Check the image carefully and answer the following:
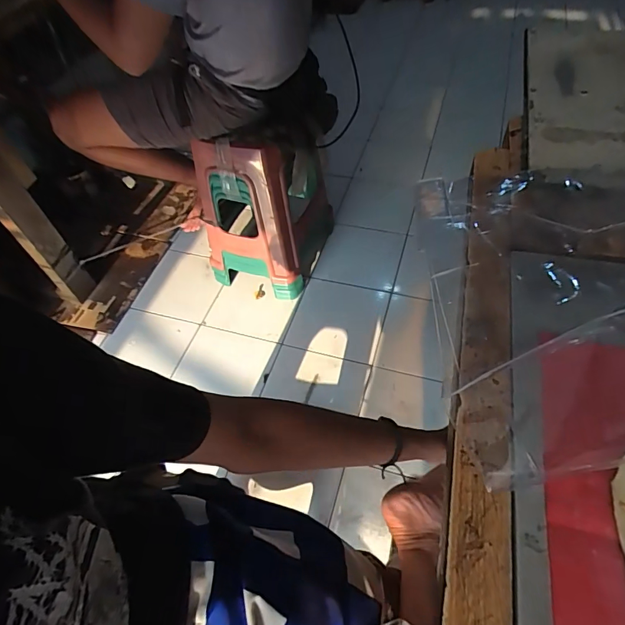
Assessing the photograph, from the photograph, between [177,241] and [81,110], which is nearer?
[81,110]

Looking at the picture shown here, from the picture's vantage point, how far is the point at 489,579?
8.82 inches

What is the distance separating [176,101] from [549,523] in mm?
1121

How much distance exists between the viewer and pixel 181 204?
70.27 inches

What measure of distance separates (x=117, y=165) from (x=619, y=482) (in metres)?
1.299

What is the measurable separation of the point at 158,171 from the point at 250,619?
3.697 feet

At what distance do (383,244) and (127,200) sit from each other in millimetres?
1086

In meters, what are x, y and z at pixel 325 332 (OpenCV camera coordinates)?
(0.041, 0.063, 1.352)

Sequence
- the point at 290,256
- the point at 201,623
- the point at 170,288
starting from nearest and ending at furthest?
the point at 201,623 < the point at 290,256 < the point at 170,288

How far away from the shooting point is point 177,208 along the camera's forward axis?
70.22 inches

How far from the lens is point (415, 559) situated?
1.706 ft

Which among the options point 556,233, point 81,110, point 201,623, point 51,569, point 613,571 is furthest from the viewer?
point 81,110

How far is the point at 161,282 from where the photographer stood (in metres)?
1.551

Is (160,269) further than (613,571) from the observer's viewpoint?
Yes

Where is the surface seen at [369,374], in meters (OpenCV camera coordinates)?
(0.173, 0.188, 1.282)

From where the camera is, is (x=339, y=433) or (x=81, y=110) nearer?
(x=339, y=433)

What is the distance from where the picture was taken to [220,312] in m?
1.452

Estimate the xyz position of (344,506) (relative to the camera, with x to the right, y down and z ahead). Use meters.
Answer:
(0.080, 0.491, 1.067)

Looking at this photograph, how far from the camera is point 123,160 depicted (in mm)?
1167

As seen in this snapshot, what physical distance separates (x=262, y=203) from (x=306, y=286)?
1.275 feet

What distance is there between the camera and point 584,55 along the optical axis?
53.3 cm

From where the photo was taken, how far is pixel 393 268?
1500mm

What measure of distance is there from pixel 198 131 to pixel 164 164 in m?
0.198
